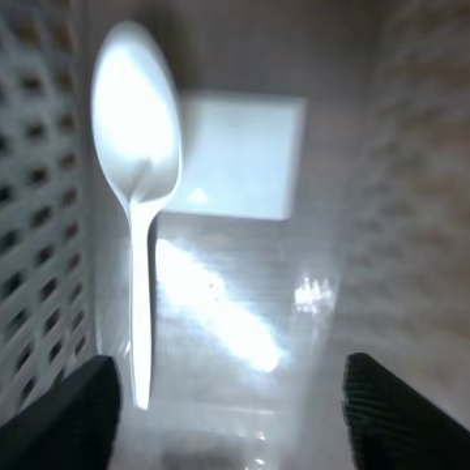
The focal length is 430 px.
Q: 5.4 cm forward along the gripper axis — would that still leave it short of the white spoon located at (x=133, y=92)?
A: yep
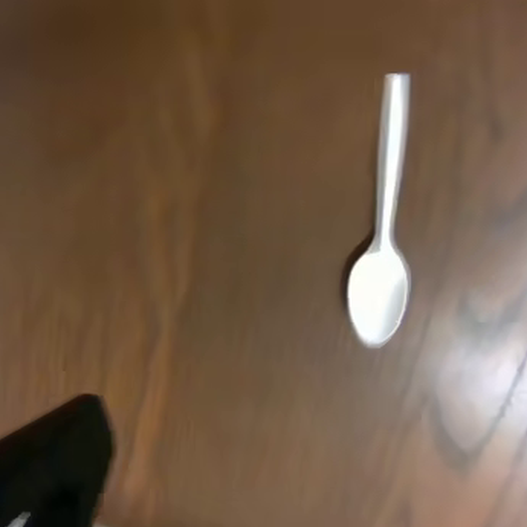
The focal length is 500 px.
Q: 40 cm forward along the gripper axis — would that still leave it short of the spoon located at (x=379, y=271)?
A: nope
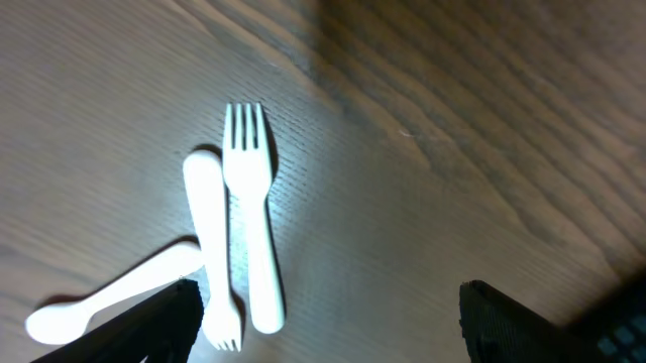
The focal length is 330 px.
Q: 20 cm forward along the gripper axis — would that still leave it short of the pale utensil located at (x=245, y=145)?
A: nope
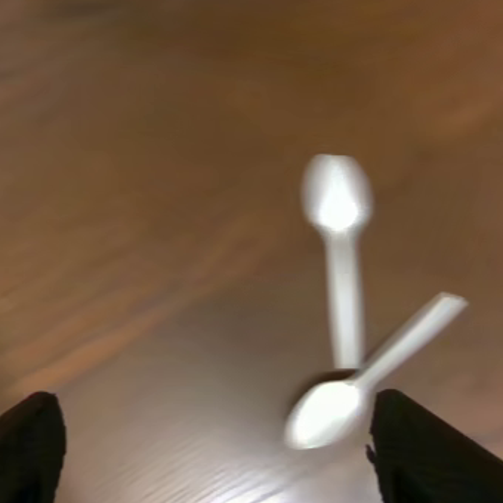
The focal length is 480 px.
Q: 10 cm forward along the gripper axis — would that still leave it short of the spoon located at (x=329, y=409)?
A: yep
